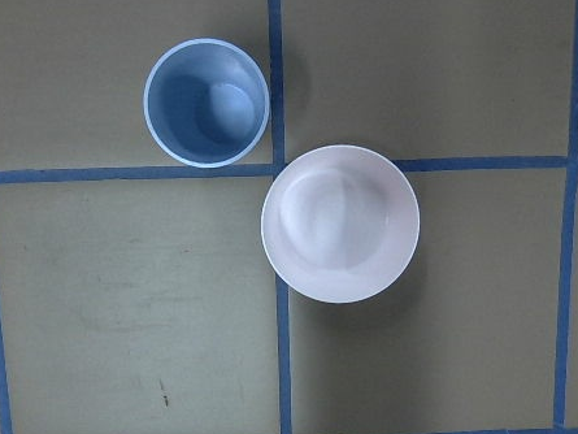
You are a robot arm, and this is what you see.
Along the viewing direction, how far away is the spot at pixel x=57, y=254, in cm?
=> Roughly 49.8cm.
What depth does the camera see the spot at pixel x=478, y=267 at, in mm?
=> The spot at pixel x=478, y=267 sits about 500mm away.
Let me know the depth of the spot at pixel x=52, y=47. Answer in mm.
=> Its depth is about 479mm.
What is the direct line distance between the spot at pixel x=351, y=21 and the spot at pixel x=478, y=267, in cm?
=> They're about 22.5cm apart.
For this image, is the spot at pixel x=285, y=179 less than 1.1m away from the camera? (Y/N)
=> Y
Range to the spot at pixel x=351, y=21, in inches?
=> Estimated at 18.8in.
